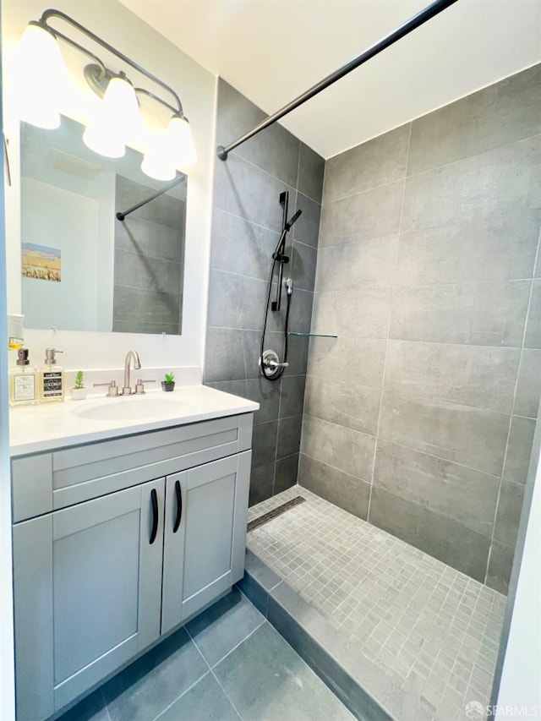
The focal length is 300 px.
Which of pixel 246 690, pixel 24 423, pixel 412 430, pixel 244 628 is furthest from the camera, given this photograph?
pixel 412 430

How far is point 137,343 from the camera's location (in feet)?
4.73

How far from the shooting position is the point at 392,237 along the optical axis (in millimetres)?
1820

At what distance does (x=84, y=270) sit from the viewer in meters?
1.26

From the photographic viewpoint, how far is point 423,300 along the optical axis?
1693mm

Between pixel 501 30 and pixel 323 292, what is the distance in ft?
4.62

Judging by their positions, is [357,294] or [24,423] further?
[357,294]

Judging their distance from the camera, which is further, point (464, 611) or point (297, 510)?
point (297, 510)

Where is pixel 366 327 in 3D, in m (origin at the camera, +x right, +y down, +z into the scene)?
(0.63, -0.22, 1.95)

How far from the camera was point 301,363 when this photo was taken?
7.42ft

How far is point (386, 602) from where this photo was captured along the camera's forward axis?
1.40 meters

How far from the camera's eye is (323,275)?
2.19 meters

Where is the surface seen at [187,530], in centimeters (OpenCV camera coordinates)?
(-32, 66, 115)

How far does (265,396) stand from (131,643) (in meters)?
1.32

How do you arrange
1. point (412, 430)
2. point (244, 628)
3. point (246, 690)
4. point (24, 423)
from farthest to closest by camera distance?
point (412, 430) > point (244, 628) > point (246, 690) > point (24, 423)

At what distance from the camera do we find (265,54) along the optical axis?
55.7 inches

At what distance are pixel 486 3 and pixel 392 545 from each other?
2.56 m

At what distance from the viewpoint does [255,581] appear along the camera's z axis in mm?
1396

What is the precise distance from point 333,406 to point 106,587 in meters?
1.59

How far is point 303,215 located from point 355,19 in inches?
37.2

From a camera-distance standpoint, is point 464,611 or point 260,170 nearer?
point 464,611

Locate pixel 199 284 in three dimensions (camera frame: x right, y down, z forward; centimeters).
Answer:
(-39, -42, 164)

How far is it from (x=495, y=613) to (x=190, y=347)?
1952mm
